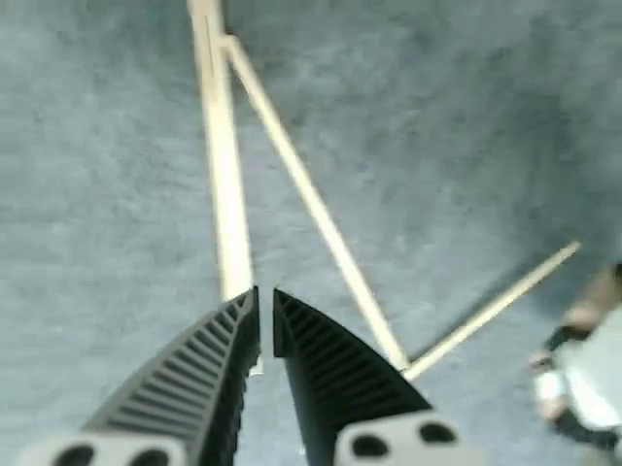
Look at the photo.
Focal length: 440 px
Would you say the chopstick located at 222,176 lies more than 11 cm from where the camera is? (Y/N)
=> Y
Depth-wise, which is further back, the spot at pixel 111,361 or the spot at pixel 320,29? Reply in plain English.
=> As for the spot at pixel 111,361 and the spot at pixel 320,29, the farther away is the spot at pixel 111,361.
Compute the depth of the spot at pixel 59,183 in camera coordinates. Reply in plain English.
=> The scene depth at the spot at pixel 59,183 is 22.2 cm.
